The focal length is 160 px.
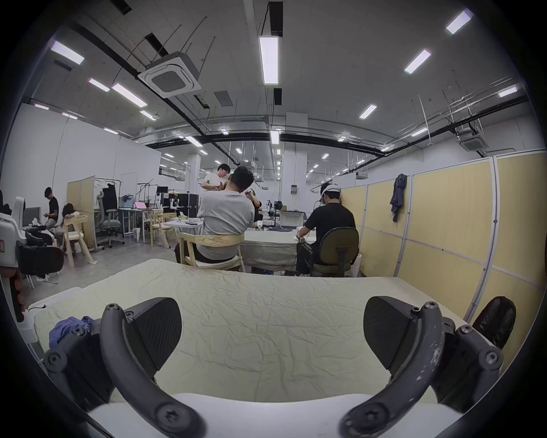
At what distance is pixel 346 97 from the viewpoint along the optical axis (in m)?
4.588

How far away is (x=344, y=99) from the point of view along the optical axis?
4782mm

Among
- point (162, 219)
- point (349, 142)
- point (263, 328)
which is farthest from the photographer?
point (349, 142)

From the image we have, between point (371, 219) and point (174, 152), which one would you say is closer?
point (371, 219)

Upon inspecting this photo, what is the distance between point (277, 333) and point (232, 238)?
33.67 inches

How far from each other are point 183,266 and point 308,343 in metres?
0.989

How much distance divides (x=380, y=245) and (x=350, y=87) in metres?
5.567

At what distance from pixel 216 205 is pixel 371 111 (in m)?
7.246

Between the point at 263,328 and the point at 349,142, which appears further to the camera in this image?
the point at 349,142

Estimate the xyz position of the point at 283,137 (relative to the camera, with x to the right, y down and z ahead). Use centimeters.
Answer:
(38.0, -317.9, 576.7)

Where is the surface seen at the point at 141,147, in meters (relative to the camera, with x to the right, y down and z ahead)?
(-4.921, -2.655, 4.270)

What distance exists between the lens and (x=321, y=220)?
5.080 feet

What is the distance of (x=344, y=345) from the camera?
428mm

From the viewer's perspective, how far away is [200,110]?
233.10 inches

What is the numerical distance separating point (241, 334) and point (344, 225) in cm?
136.3

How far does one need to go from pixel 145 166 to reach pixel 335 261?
6.809 metres

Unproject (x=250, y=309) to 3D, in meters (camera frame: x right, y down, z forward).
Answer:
(-0.106, 0.411, 0.660)

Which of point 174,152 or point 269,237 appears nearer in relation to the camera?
point 269,237

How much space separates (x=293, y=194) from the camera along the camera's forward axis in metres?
6.580

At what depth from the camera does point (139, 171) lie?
434.6cm

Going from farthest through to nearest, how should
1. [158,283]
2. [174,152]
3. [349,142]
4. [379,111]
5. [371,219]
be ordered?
1. [174,152]
2. [349,142]
3. [379,111]
4. [371,219]
5. [158,283]

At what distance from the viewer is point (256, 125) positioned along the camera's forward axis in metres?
5.924

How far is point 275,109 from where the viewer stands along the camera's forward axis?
20.197 ft
